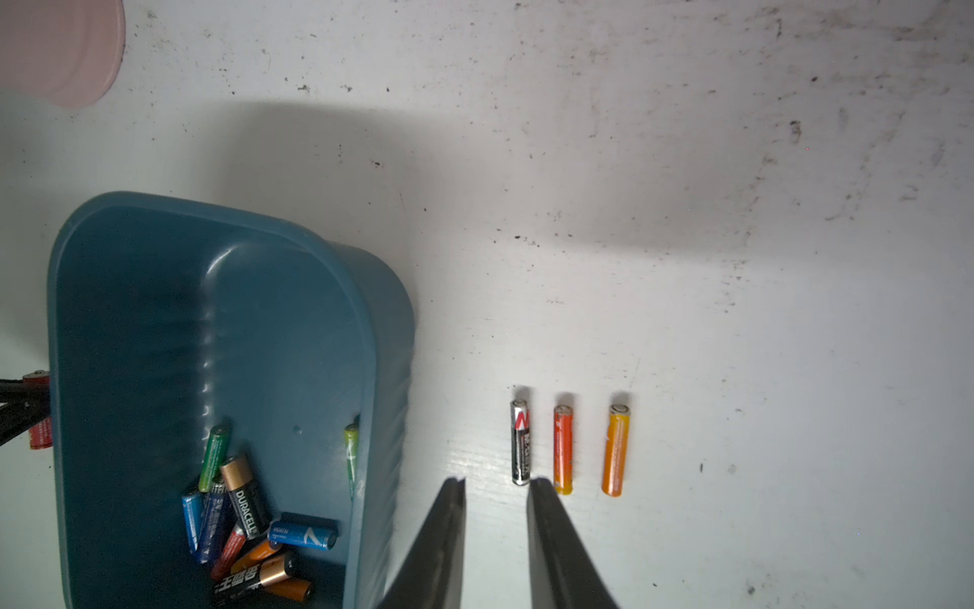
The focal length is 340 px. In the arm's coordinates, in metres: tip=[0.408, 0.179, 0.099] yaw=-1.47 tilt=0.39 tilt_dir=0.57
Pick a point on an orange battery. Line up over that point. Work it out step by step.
Orange battery: pixel (616, 449)
Where the gripper would land: (519, 383)
Gap right in the image ≈ 0.050 m
Gap up in the image ≈ -0.026 m
Image right, in the arm's axes = (cos(yaw), sin(yaw)) = (cos(-1.47), sin(-1.47)) = (0.101, -0.995)
Image up, in the arm's axes = (-sin(yaw), cos(yaw)) = (0.995, 0.101)
Move = gap right × image right + gap up × image up = 0.050 × (0.101, -0.995) + (-0.026) × (0.995, 0.101) = (-0.021, -0.052) m
Target = tip + move = (0.408, 0.179) + (-0.021, -0.052) = (0.387, 0.127) m
Distance to move = √((-0.021)² + (-0.052)²) = 0.056 m
Lined up before moving (within 0.02 m)? 0.056 ≥ 0.02, so no
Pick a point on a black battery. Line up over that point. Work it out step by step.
Black battery: pixel (520, 442)
Where the gripper would land: (519, 383)
Gap right in the image ≈ 0.001 m
Gap up in the image ≈ -0.027 m
Image right, in the arm's axes = (cos(yaw), sin(yaw)) = (cos(-1.47), sin(-1.47)) = (0.101, -0.995)
Image up, in the arm's axes = (-sin(yaw), cos(yaw)) = (0.995, 0.101)
Move = gap right × image right + gap up × image up = 0.001 × (0.101, -0.995) + (-0.027) × (0.995, 0.101) = (-0.027, -0.004) m
Target = tip + move = (0.408, 0.179) + (-0.027, -0.004) = (0.381, 0.175) m
Distance to move = √((-0.027)² + (-0.004)²) = 0.027 m
Lined up before moving (within 0.02 m)? 0.027 ≥ 0.02, so no
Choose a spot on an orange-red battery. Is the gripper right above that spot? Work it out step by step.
Orange-red battery: pixel (563, 449)
Where the gripper would land: (519, 383)
Gap right in the image ≈ 0.023 m
Gap up in the image ≈ -0.029 m
Image right, in the arm's axes = (cos(yaw), sin(yaw)) = (cos(-1.47), sin(-1.47)) = (0.101, -0.995)
Image up, in the arm's axes = (-sin(yaw), cos(yaw)) = (0.995, 0.101)
Move = gap right × image right + gap up × image up = 0.023 × (0.101, -0.995) + (-0.029) × (0.995, 0.101) = (-0.027, -0.026) m
Target = tip + move = (0.408, 0.179) + (-0.027, -0.026) = (0.381, 0.153) m
Distance to move = √((-0.027)² + (-0.026)²) = 0.037 m
Lined up (within 0.02 m)? 0.037 ≥ 0.02, so no
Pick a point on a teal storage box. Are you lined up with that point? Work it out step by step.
Teal storage box: pixel (132, 316)
Where the gripper would land: (519, 383)
Gap right in the image ≈ -0.206 m
Gap up in the image ≈ 0.031 m
Image right, in the arm's axes = (cos(yaw), sin(yaw)) = (cos(-1.47), sin(-1.47)) = (0.101, -0.995)
Image up, in the arm's axes = (-sin(yaw), cos(yaw)) = (0.995, 0.101)
Move = gap right × image right + gap up × image up = -0.206 × (0.101, -0.995) + 0.031 × (0.995, 0.101) = (0.010, 0.208) m
Target = tip + move = (0.408, 0.179) + (0.010, 0.208) = (0.418, 0.387) m
Distance to move = √(0.010² + 0.208²) = 0.208 m
Lined up (within 0.02 m)? 0.208 ≥ 0.02, so no
